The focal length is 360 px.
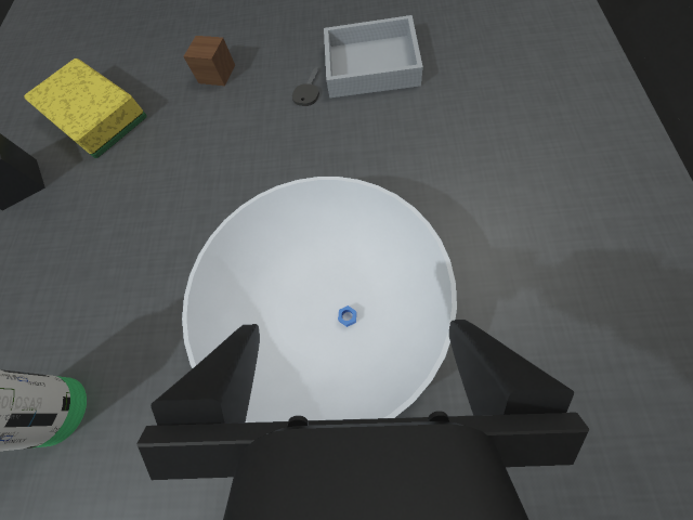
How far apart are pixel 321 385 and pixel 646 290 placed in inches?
9.47

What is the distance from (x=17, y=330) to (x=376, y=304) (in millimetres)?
297

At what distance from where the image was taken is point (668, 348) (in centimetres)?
23.7

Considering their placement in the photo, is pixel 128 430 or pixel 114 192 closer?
pixel 128 430

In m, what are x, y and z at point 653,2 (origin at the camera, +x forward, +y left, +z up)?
(1.509, -1.304, 1.092)

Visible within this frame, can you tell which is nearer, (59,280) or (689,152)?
(59,280)

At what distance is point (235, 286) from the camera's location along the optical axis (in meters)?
0.269

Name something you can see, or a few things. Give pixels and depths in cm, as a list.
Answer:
- bowl (304,288): 27.8 cm
- nut (344,311): 26.3 cm
- tray (371,54): 37.6 cm
- cube (209,60): 35.8 cm
- sponge (87,106): 35.3 cm
- key (306,91): 36.3 cm

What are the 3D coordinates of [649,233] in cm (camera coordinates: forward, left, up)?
(27.0, -23.0, 2.0)

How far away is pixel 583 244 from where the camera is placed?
27.2cm

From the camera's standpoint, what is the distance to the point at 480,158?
1.027 feet

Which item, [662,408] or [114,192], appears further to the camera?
[114,192]

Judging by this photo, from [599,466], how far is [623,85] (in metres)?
0.324

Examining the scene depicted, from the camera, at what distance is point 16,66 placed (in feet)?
1.443

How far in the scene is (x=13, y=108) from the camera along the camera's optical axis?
408 millimetres

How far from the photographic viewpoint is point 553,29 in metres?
0.366

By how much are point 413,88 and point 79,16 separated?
45.9cm

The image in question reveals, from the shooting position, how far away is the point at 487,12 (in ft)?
1.269
